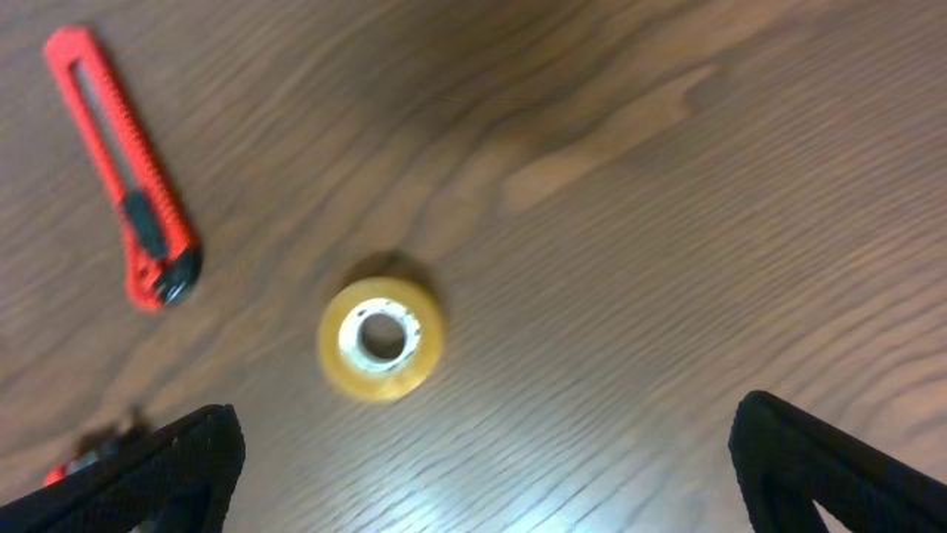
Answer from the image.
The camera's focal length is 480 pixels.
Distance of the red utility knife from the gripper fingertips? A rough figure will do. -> 20 centimetres
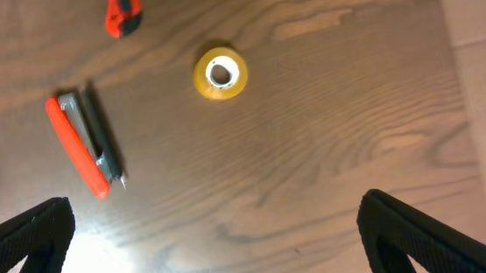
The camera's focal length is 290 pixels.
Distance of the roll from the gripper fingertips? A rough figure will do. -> 24 centimetres
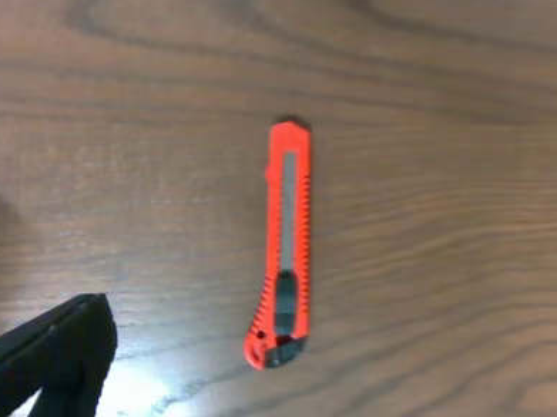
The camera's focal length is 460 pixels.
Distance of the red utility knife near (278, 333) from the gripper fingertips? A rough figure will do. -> 20 centimetres
